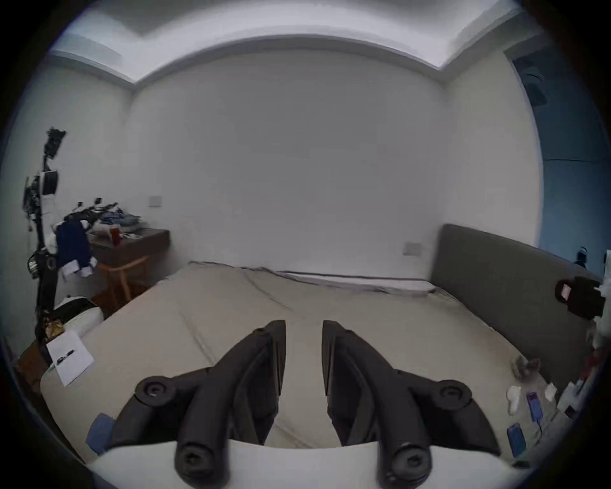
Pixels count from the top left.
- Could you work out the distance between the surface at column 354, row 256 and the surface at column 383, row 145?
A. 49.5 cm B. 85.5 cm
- B.
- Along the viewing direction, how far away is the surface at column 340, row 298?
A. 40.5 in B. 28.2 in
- A.
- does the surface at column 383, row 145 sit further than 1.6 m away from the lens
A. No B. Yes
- A.
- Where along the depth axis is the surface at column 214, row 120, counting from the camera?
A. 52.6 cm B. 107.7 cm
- B.
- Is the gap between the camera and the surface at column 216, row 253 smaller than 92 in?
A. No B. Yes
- B.
